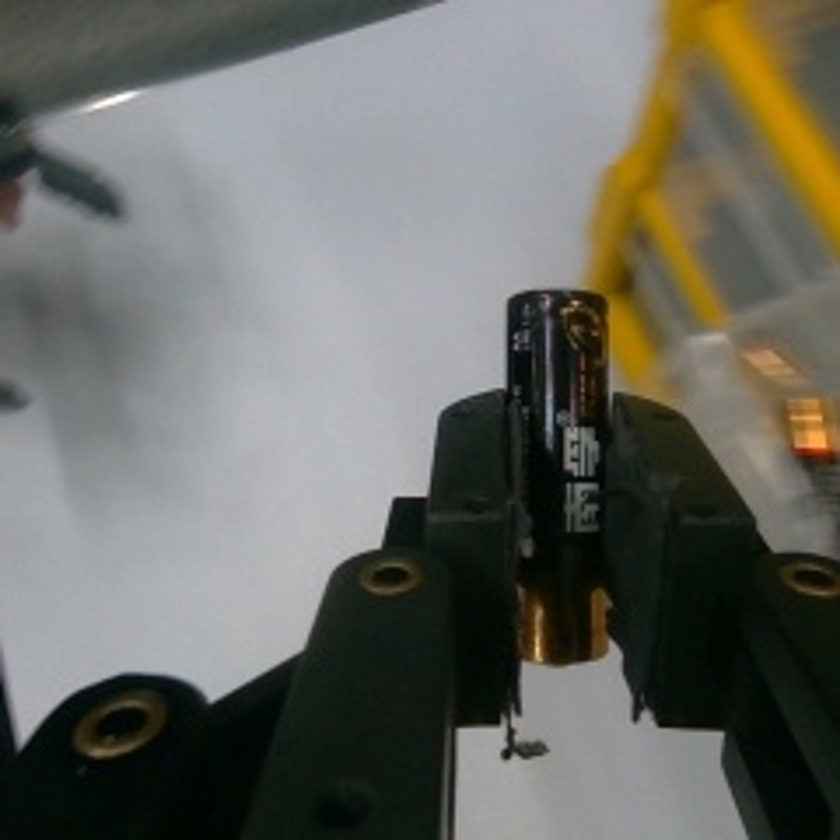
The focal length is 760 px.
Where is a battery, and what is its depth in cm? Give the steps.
Pixel: (558, 316)
Edge pixels: (558, 292), (558, 663)
Size in pixels = 663 - 292 = 371 px
Actual size ≈ 4.5 cm
Distance = focal length * actual size / size in pixels = 760 * 4.5 / 371 = 9.2 cm
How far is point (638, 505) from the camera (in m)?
0.079
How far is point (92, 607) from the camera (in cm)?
38.4
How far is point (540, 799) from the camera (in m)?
0.358
